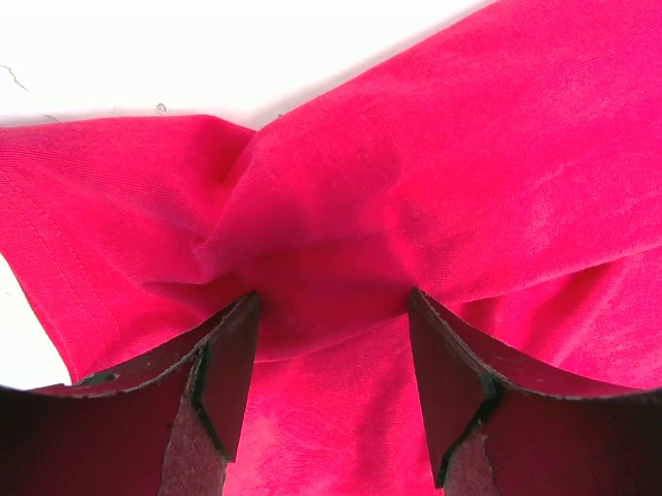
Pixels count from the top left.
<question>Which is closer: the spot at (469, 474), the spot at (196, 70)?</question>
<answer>the spot at (469, 474)</answer>
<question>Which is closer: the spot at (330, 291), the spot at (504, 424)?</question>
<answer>the spot at (504, 424)</answer>
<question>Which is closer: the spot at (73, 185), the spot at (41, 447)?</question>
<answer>the spot at (41, 447)</answer>
